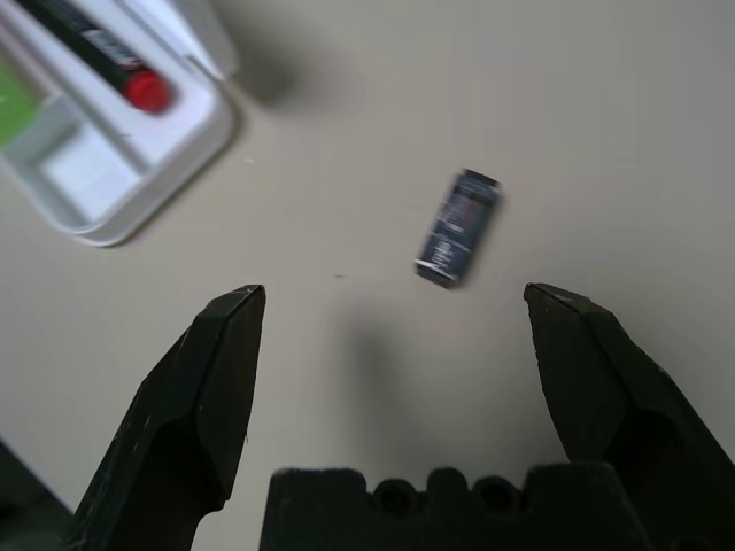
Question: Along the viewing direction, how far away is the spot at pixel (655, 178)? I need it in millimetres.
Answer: 173 mm

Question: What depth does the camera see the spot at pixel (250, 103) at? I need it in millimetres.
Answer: 201 mm

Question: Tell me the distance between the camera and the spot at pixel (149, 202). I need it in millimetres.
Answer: 188 mm

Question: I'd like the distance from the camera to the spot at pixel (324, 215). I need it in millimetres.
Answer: 185 mm

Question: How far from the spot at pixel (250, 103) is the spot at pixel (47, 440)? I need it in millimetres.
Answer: 163 mm

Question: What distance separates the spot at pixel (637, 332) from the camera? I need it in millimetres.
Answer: 166 mm

